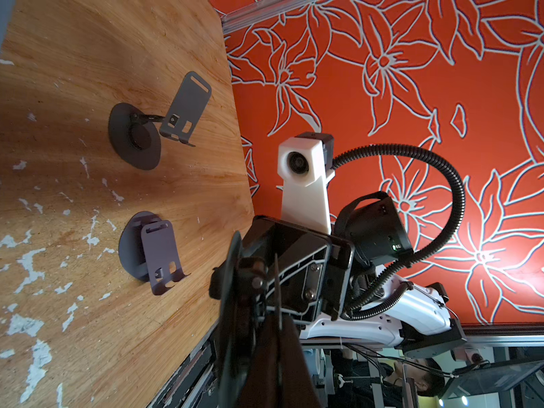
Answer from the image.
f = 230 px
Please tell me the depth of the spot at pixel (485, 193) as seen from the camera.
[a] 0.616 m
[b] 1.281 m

[a]

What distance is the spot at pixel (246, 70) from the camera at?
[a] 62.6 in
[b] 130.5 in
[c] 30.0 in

[c]

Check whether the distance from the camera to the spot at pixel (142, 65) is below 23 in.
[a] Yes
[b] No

[a]

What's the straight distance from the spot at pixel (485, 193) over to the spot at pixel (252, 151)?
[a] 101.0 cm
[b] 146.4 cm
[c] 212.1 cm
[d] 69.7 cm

[d]

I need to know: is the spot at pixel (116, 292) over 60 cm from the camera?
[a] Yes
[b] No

[b]

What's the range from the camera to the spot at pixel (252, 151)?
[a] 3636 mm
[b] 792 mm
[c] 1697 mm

[b]

